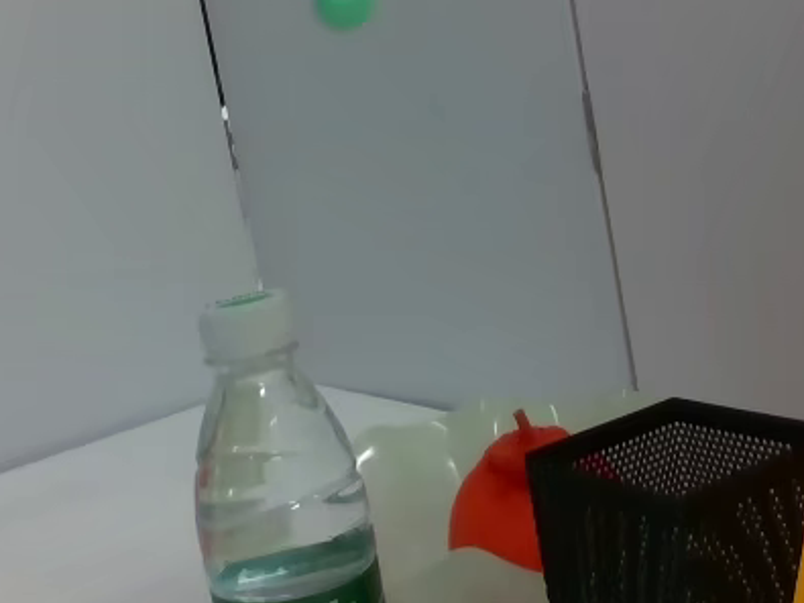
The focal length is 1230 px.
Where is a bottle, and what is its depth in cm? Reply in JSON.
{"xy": [285, 534], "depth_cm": 40.7}
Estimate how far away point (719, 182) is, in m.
0.63
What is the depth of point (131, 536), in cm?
74.1
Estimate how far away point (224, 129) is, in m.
1.03
